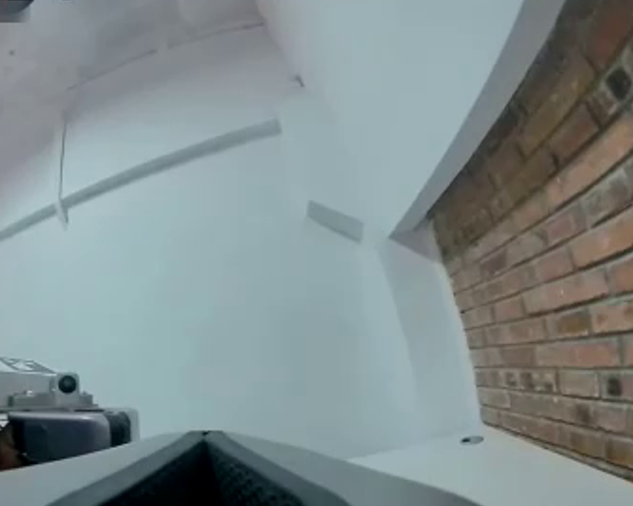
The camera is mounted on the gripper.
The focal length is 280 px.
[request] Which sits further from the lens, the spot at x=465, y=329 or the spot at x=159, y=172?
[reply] The spot at x=159, y=172
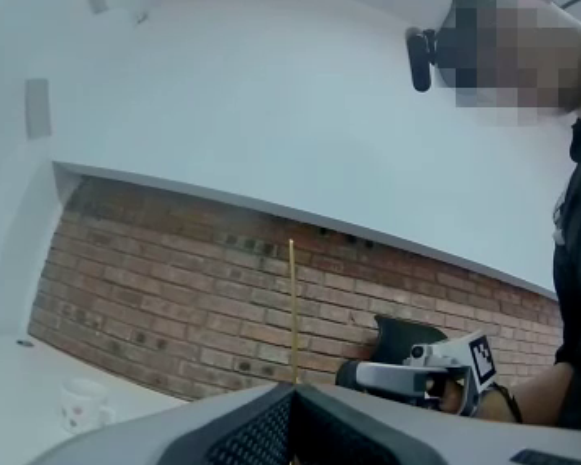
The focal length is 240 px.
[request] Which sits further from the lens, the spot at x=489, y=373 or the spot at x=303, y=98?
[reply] The spot at x=303, y=98
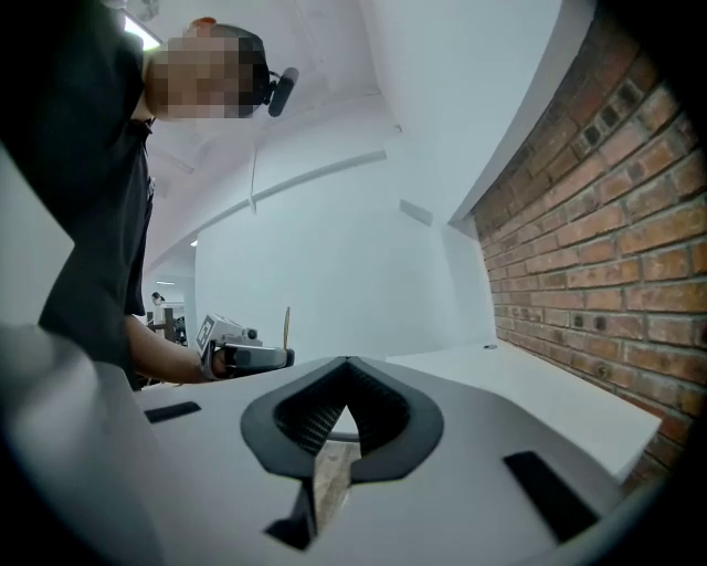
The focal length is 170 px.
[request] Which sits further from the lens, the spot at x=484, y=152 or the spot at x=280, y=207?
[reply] The spot at x=280, y=207
